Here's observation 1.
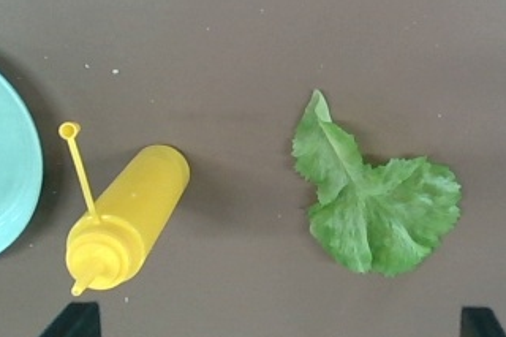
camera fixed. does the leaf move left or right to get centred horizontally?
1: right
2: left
2: left
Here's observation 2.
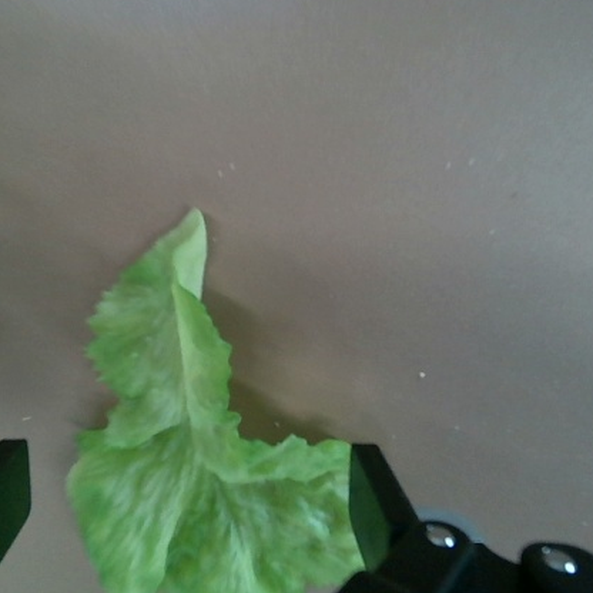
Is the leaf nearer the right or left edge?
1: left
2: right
1: left
